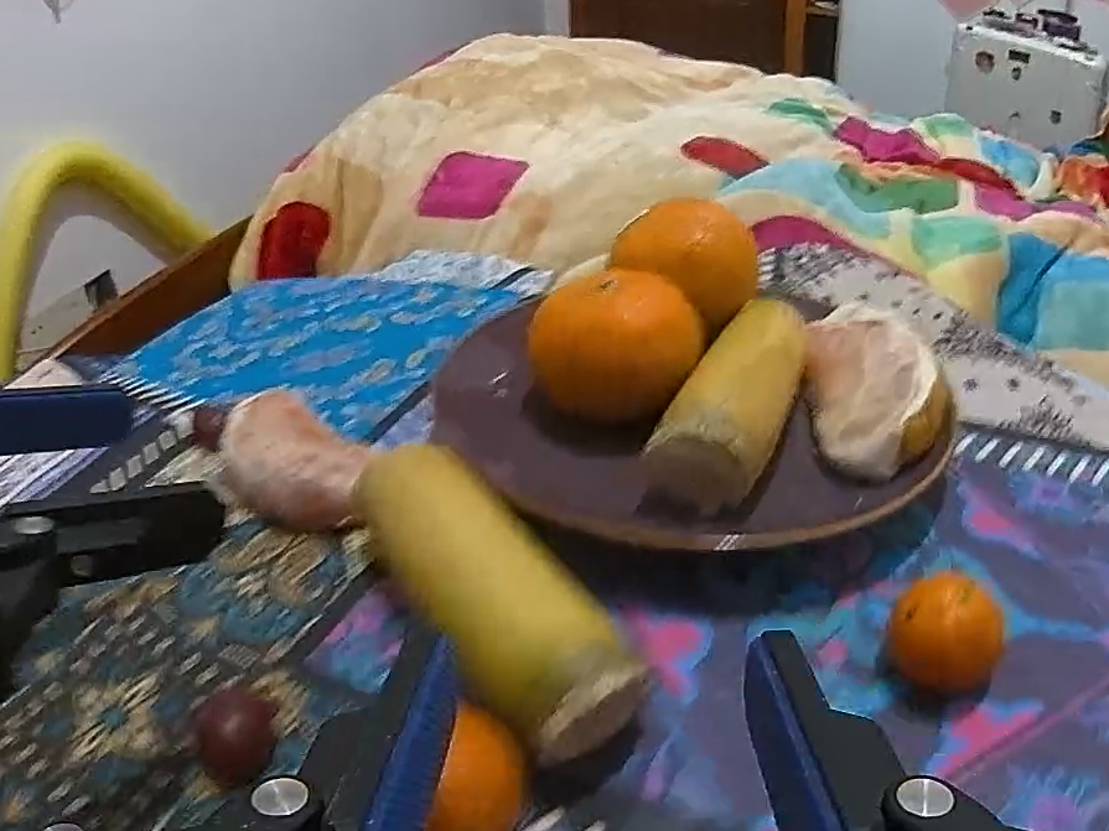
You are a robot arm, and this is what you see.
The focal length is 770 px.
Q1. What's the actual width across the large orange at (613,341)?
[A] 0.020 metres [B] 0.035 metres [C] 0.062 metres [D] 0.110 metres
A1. [C] 0.062 metres

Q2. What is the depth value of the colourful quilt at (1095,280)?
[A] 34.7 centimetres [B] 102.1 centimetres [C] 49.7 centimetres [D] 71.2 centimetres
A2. [C] 49.7 centimetres

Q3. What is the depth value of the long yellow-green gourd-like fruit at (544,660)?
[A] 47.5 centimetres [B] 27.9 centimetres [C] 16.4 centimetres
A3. [C] 16.4 centimetres

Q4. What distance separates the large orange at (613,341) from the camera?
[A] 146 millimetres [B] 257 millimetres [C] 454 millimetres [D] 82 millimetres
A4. [B] 257 millimetres

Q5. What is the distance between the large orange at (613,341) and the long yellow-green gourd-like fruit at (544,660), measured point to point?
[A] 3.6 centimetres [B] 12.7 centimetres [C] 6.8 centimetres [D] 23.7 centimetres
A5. [B] 12.7 centimetres

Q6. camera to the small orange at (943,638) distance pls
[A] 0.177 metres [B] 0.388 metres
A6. [A] 0.177 metres

